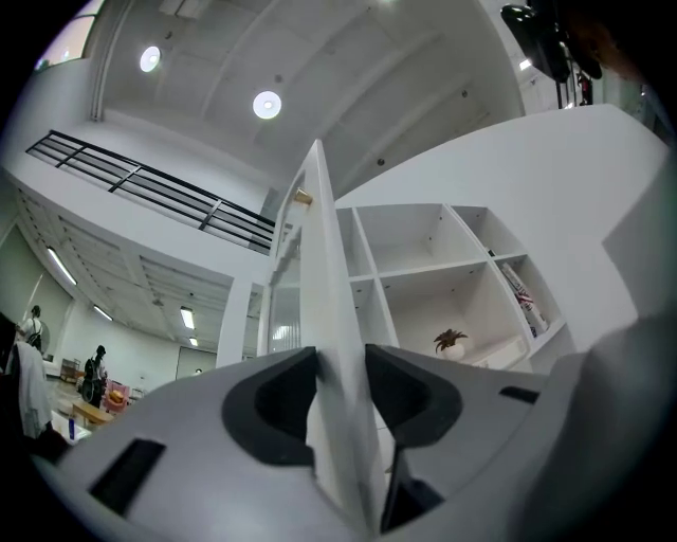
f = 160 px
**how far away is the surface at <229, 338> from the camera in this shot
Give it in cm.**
roughly 126.3cm

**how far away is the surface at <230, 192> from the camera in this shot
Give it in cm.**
roughly 225.5cm

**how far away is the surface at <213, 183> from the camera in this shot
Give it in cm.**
roughly 204.0cm

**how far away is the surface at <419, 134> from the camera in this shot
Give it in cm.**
roughly 325.6cm

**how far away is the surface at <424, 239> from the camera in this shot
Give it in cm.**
roughly 74.8cm

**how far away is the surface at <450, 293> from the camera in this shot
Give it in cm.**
roughly 58.0cm

